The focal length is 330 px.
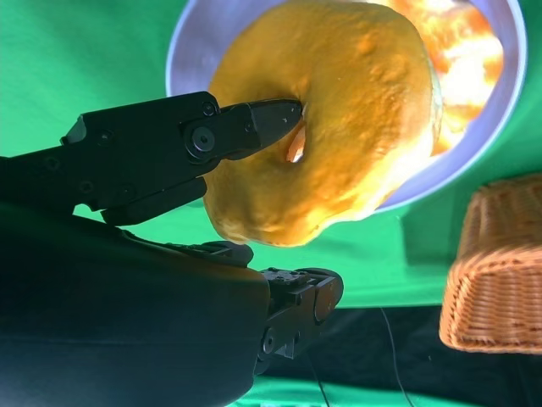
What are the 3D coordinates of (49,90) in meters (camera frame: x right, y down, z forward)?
(-0.150, -0.075, 0.217)

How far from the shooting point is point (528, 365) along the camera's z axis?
0.637 m

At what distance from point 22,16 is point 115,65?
5.0 cm

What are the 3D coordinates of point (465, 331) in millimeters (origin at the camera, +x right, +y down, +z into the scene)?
(186, 126, 319)

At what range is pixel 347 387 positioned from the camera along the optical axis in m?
0.703

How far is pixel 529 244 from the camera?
0.192m

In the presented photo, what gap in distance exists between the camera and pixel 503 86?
0.557 feet

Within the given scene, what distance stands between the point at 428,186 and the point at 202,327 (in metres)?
0.202

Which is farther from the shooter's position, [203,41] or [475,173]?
[475,173]

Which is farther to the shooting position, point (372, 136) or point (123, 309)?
point (372, 136)

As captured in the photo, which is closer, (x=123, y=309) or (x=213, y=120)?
(x=123, y=309)

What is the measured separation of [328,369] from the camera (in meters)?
0.732

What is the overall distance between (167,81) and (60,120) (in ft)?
0.339

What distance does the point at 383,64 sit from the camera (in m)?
0.105

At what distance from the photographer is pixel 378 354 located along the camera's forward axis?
2.367 feet

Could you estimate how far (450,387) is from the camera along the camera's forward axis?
25.86 inches

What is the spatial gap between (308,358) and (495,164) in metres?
0.647

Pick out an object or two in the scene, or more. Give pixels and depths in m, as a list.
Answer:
- plate [183, 50]: 0.176 m
